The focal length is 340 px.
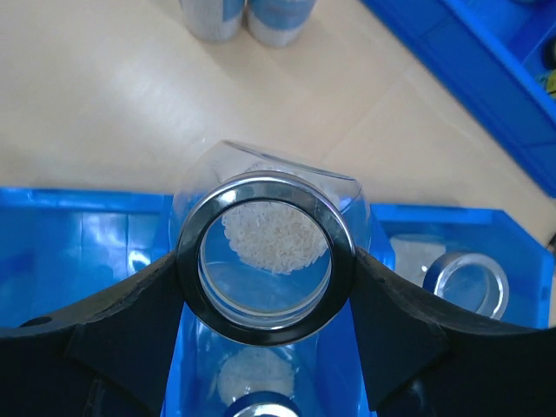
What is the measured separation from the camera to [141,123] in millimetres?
330

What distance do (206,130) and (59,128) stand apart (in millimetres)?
136

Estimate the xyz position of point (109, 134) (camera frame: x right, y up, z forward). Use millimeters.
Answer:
(-163, 73, 326)

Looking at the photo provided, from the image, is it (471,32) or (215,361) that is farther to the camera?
(215,361)

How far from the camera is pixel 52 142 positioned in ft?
1.049

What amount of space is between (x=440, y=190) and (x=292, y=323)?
303 mm

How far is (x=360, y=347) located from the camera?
123mm

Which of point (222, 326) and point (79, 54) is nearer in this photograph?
point (222, 326)

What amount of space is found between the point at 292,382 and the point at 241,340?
0.831ft

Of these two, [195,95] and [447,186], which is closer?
[195,95]

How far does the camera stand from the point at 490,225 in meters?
0.328

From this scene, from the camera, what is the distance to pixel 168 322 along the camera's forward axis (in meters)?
0.124

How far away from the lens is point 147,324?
107 millimetres

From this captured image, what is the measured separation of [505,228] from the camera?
0.319m

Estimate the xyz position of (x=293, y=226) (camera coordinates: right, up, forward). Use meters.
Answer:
(0.006, -0.006, 0.141)

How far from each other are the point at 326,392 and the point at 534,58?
1.380 ft

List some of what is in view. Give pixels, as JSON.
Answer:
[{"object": "clear glass jar", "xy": [265, 261]}]

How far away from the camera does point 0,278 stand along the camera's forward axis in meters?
0.261
